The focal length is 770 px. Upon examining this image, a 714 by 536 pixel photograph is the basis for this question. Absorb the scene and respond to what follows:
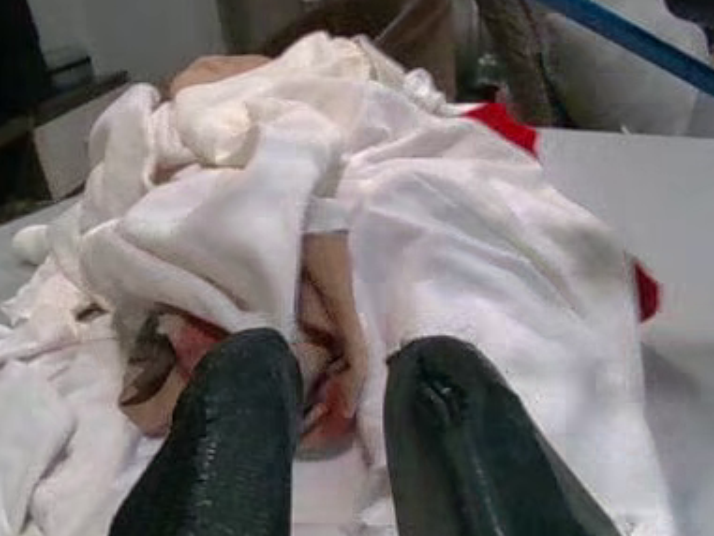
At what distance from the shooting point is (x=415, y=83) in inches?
19.14

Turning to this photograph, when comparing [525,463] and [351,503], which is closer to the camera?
[525,463]

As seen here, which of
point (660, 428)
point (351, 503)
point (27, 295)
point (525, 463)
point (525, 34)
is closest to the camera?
point (525, 463)

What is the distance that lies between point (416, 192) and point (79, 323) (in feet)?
0.866

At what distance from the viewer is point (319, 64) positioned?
0.468m

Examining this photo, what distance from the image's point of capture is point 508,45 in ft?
3.456

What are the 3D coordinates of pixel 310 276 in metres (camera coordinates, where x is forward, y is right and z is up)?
(0.264, -0.017, -0.003)

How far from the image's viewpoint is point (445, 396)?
83 mm

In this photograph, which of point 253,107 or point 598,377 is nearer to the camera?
point 598,377

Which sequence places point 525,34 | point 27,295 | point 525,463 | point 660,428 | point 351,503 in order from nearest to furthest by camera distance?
point 525,463 → point 351,503 → point 660,428 → point 27,295 → point 525,34

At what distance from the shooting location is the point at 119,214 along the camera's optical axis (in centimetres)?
47.0

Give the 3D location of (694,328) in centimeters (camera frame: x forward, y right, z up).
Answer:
(38.7, 16.3, -3.0)

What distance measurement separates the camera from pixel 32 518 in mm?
299

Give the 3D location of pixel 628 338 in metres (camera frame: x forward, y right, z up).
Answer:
(0.292, 0.099, -0.026)

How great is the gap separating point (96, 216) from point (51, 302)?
0.218 feet

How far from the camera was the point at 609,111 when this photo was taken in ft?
3.386

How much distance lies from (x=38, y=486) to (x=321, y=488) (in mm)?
125

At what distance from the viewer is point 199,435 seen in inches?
2.78

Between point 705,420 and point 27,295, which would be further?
point 27,295

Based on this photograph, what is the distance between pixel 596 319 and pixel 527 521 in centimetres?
24.1

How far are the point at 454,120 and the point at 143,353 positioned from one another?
173 mm

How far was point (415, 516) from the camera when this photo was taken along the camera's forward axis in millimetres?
83

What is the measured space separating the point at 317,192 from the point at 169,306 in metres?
0.071
